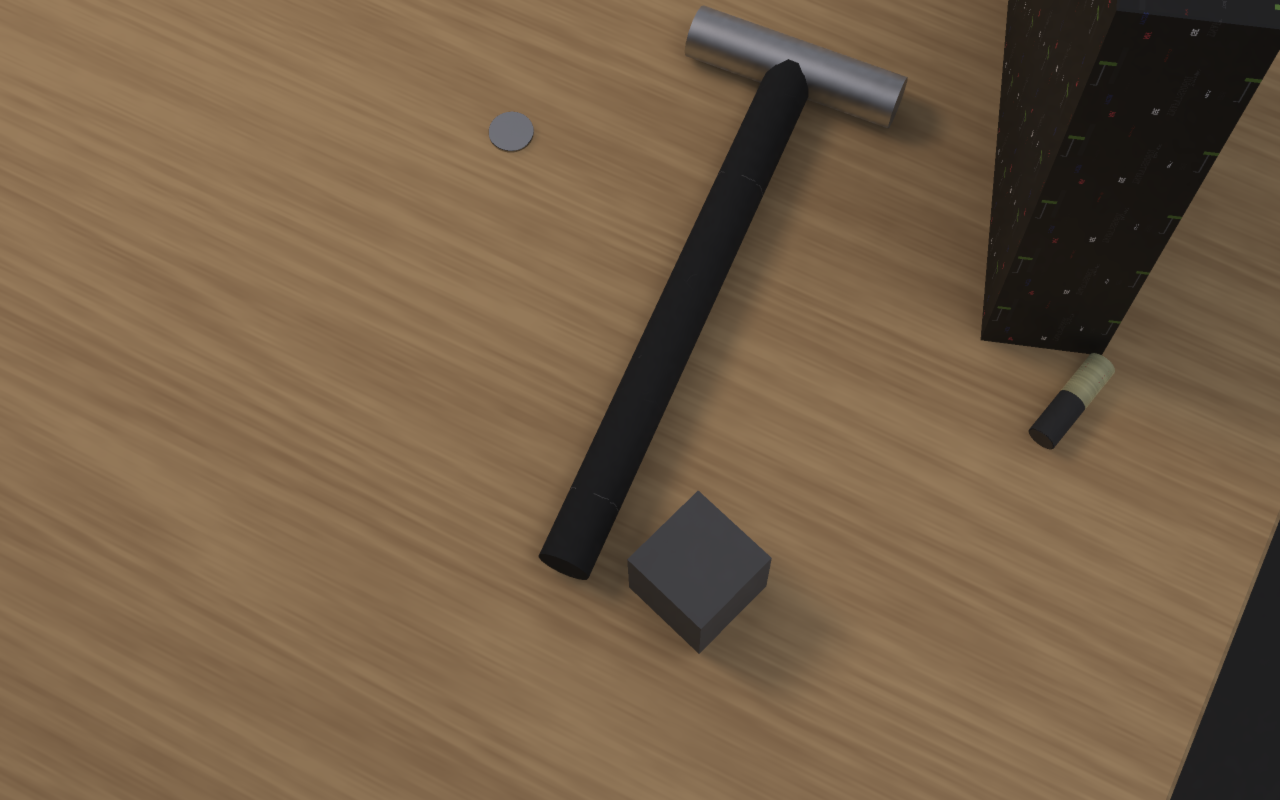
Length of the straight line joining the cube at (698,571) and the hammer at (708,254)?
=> Somewhere around 163 millimetres.
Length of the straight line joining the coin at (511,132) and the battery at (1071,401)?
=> Somewhere around 307 millimetres.
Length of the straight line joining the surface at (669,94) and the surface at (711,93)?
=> Somewhere around 21 millimetres.
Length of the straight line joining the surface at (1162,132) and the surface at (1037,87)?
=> Somewhere around 113 millimetres.
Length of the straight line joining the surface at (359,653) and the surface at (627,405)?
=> Somewhere around 165 millimetres.
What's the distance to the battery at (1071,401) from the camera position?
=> It's 807 millimetres away.
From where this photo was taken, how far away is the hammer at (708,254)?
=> About 826 millimetres from the camera.
